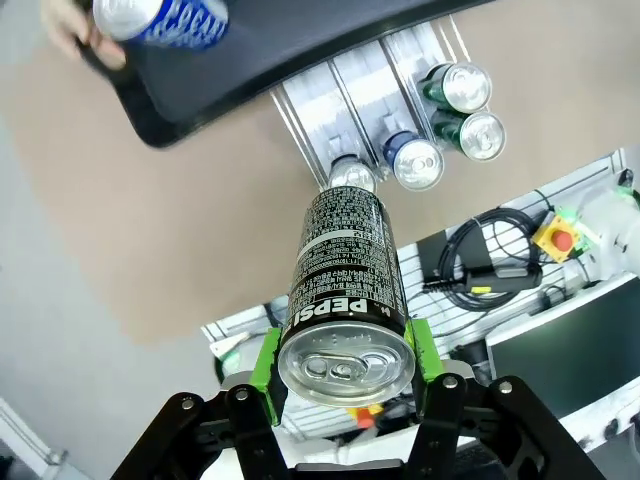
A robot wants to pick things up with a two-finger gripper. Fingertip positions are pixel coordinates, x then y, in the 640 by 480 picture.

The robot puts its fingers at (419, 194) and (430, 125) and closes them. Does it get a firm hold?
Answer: Yes

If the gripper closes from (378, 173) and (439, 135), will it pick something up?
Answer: Yes

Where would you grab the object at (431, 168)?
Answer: [[389, 184], [434, 132]]

